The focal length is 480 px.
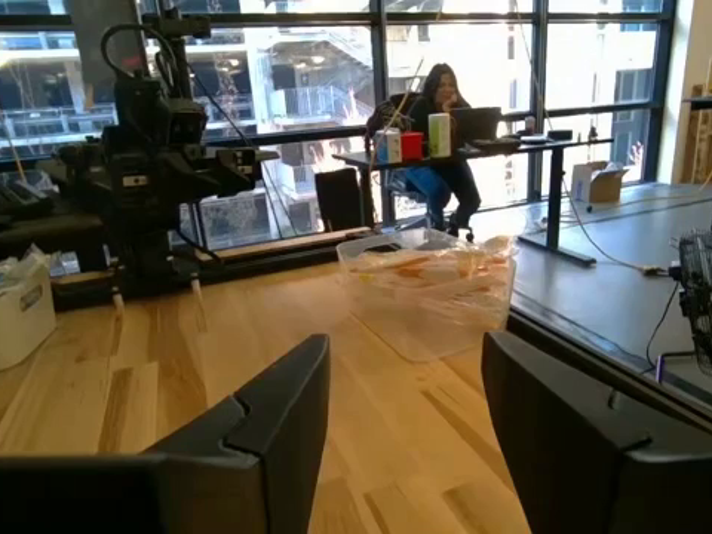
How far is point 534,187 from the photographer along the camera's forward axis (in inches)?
168.46

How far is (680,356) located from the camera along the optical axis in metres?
1.935

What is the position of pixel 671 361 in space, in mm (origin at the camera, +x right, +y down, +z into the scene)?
(1292, 386, 1921)

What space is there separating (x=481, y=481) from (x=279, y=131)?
12.014 feet

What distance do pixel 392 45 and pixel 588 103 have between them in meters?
2.054

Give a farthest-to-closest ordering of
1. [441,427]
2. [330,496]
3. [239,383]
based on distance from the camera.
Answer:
[239,383] → [441,427] → [330,496]

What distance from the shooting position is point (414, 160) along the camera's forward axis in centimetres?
246.5

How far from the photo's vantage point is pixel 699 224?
3604mm

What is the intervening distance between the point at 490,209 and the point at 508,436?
4339 mm

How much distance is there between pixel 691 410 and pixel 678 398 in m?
0.014

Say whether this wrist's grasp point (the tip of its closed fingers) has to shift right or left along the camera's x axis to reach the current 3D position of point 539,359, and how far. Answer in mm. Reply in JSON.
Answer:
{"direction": "right", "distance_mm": 20}

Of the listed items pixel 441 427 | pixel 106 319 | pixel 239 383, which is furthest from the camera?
pixel 106 319

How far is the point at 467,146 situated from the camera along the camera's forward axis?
105.20 inches

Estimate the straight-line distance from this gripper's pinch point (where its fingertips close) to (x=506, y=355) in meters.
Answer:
0.024

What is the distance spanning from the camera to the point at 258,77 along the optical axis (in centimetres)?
358.9

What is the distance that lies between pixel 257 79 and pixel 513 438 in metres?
3.855

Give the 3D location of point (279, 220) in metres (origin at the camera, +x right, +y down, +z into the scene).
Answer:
(-0.610, -0.375, 3.873)

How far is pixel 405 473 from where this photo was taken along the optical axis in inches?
13.23

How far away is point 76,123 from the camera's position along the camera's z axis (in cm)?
324.9

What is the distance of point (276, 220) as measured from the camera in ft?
12.685

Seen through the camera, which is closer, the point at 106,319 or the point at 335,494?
the point at 335,494

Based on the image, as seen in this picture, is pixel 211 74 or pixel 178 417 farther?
pixel 211 74

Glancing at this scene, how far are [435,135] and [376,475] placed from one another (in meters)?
2.351

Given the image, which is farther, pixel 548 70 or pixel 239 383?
pixel 548 70

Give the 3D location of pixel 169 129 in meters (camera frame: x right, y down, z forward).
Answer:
(-0.219, -0.161, 0.568)

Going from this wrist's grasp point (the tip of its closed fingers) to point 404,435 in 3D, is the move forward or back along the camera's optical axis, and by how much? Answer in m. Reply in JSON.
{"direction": "forward", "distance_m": 0.267}

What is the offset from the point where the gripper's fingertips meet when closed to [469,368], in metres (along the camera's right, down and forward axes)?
(0.096, 0.079, 0.351)
